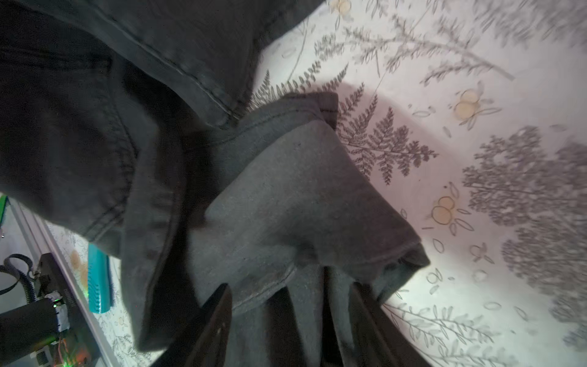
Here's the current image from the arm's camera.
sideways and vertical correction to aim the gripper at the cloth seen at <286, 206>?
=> 0.1 centimeters to the left, 2.5 centimeters up
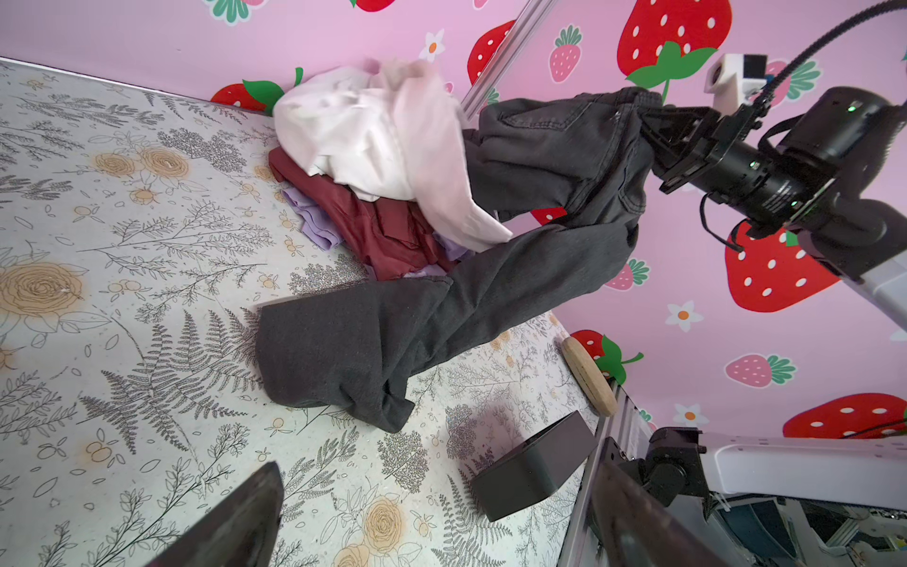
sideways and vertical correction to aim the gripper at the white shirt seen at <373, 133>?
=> 8.1 centimeters to the left, 8.0 centimeters up
